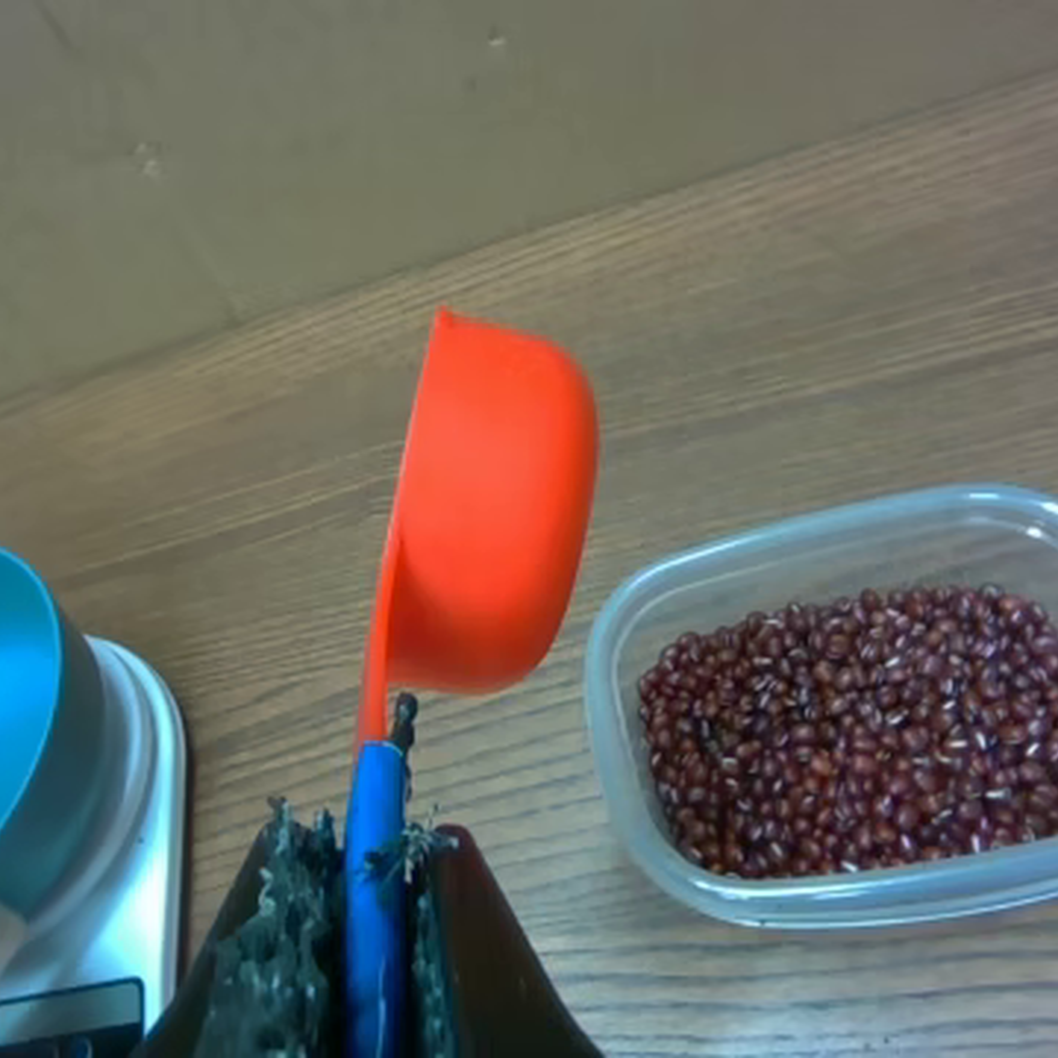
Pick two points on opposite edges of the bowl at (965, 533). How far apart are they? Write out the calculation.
True span ≈ 12.2 cm
Opposite edges: (861, 502), (947, 914)
Span in the image = √((947 − 861)² + (914 − 502)²) = 421 px
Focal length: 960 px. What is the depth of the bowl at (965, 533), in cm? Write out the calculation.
Depth = focal length × true span ÷ span in the image = 960 × 12.2 ÷ 421 = 27.8 cm
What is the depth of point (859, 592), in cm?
32.1
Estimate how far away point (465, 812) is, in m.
0.368
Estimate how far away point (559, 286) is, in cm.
51.0
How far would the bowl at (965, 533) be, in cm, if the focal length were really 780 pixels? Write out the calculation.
Depth = focal length × true span ÷ span in the image = 780 × 12.2 ÷ 421 = 22.6 cm
